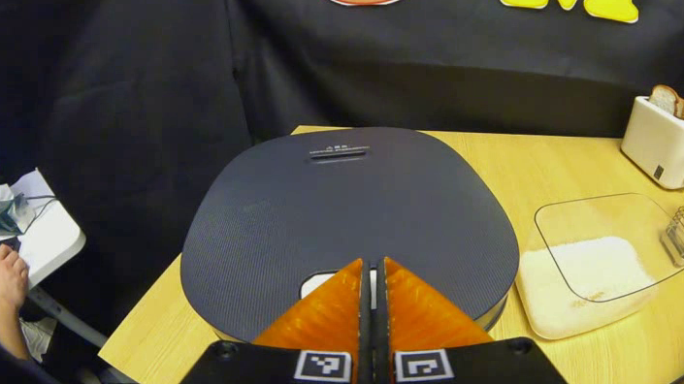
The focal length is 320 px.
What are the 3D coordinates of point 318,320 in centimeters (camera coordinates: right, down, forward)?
(-1.0, 5.5, 10.5)

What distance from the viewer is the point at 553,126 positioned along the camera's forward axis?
60.0cm

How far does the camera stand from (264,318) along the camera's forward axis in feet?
0.48

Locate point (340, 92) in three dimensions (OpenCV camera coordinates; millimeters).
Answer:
(-8, -272, 711)

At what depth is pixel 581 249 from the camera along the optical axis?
313 millimetres

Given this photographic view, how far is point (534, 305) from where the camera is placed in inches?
10.20

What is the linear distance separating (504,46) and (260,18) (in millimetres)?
595

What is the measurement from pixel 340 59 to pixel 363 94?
112 mm

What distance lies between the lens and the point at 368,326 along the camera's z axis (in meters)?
0.10

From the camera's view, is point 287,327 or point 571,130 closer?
point 287,327

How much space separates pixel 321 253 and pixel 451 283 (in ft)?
0.25

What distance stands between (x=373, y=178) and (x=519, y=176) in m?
0.41

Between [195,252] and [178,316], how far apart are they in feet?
0.66

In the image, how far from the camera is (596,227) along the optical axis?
335 mm

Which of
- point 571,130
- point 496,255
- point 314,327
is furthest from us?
point 571,130

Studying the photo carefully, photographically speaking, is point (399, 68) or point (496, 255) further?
point (399, 68)

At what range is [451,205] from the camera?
0.20 m

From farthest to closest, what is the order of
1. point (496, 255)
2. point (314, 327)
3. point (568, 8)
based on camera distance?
point (568, 8) > point (496, 255) > point (314, 327)

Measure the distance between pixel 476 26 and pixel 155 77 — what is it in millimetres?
774

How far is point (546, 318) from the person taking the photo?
0.24m

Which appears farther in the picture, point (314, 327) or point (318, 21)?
point (318, 21)

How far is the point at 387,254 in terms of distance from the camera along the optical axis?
0.17 m

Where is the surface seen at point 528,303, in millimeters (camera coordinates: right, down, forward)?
(189, 145, 266)
